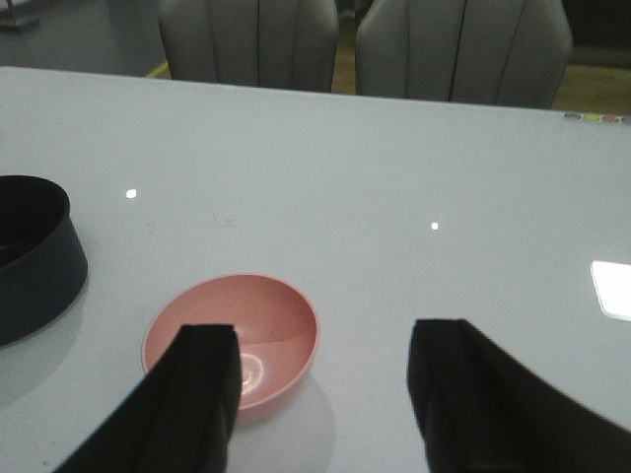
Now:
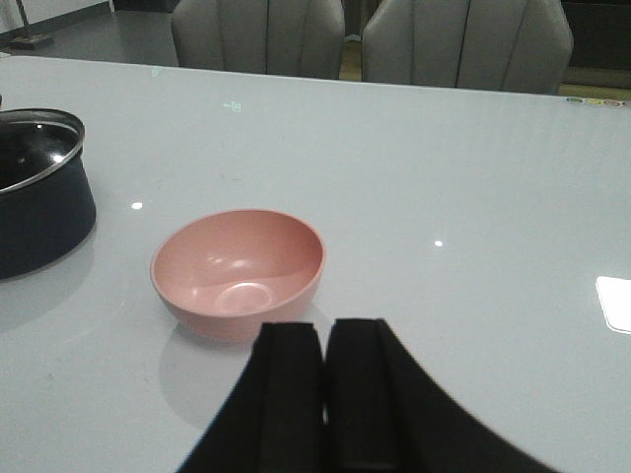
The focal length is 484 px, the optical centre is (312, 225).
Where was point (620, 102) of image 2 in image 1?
[619, 118]
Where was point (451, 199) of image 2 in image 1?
[446, 240]
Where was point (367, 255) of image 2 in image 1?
[361, 311]
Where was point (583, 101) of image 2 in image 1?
[581, 116]
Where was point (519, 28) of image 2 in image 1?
[517, 28]
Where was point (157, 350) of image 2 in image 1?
hidden
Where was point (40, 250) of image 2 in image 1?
[31, 318]
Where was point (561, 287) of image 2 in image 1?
[556, 346]
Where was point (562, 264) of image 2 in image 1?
[557, 318]
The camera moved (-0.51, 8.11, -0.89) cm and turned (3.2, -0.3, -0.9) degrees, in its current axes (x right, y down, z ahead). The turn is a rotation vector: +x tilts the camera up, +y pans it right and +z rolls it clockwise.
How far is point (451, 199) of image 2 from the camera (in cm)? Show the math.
In image 1: (446, 240)
Lens distortion: small
Without the rotation = (446, 240) rotated by (-3.2, 0.3, 0.9) degrees = (449, 269)
Disparity in y = 269 - 199 = 70 px
Pixels from centre = 269 - 225 = 44 px
Depth = (focal length · move down - pixels from centre · move ahead) / disparity = (484 · 8.11 - 44 · (-0.89)) / 70 = (3925.24 - (-39.16)) / 70 = 3964.4 / 70 = 56.6 cm
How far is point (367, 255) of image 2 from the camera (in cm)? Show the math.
In image 1: (361, 311)
Lens distortion: small
Without the rotation = (361, 311) rotated by (-3.2, 0.3, 0.9) degrees = (363, 340)
Disparity in y = 340 - 255 = 85 px
Pixels from centre = 340 - 225 = 115 px
Depth = (focal length · move down - pixels from centre · move ahead) / disparity = (484 · 8.11 - 115 · (-0.89)) / 85 = (3925.24 - (-102.35)) / 85 = 4027.59 / 85 = 47.4 cm
